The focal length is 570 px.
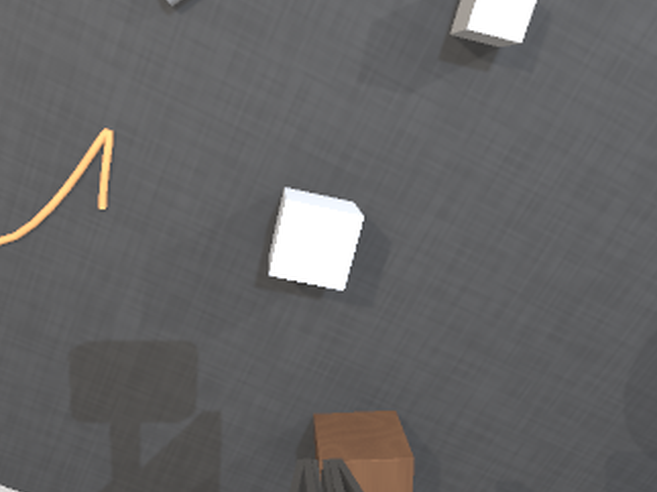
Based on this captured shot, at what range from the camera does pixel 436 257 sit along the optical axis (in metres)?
0.300

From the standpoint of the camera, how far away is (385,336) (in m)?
0.309

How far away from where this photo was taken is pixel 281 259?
257 millimetres

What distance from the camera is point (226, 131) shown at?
0.903 ft

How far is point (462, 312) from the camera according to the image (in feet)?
1.015

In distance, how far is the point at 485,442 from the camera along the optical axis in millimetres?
331

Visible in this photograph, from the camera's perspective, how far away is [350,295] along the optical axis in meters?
0.301

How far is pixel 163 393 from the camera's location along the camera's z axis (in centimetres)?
30.5

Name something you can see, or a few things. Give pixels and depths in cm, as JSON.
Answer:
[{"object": "block", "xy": [314, 238], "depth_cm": 25.6}]
